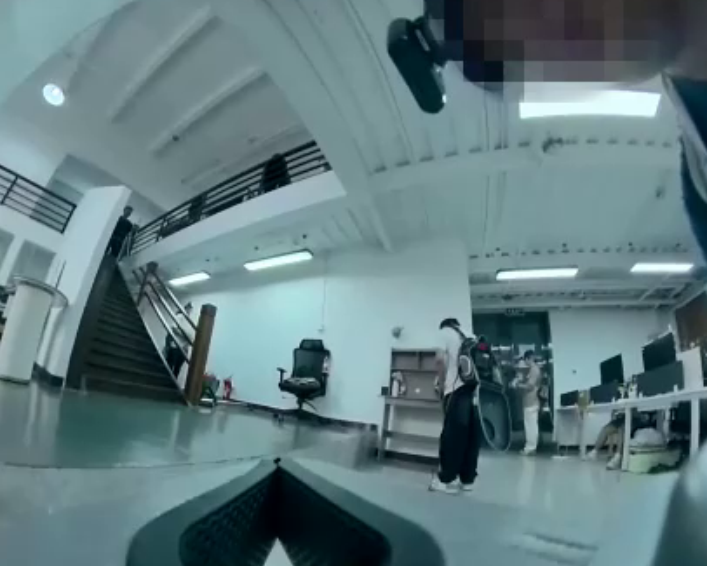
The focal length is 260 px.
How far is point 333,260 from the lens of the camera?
4.071m

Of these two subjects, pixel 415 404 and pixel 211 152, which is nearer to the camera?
pixel 415 404

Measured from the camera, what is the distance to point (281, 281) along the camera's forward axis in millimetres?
4251

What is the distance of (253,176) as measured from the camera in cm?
384.2

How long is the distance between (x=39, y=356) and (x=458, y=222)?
519.5cm

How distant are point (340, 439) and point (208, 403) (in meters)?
1.992

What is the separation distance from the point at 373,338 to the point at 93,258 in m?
3.180

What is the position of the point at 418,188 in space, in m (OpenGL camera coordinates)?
(0.731, 1.031, -2.974)

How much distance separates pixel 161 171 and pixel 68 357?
670.6cm

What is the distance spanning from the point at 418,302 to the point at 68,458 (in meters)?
3.432

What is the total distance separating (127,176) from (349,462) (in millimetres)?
7656

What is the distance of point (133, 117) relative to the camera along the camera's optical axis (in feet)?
15.269

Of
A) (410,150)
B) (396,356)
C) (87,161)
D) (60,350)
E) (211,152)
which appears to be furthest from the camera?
(211,152)

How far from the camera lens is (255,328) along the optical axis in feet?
13.194

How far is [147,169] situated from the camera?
552.2 centimetres

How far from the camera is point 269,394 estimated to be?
3426 mm

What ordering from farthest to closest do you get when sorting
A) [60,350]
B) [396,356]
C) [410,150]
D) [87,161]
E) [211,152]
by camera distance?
[211,152] > [87,161] > [396,356] > [410,150] > [60,350]

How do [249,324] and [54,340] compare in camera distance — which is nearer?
[54,340]

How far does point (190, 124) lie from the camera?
17.248 feet

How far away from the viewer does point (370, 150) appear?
100.15 inches

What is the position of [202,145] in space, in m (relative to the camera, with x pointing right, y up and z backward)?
(-3.603, 3.725, -5.833)

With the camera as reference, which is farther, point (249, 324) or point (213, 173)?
point (213, 173)

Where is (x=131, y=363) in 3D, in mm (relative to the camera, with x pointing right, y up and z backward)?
(-2451, -833, -2164)
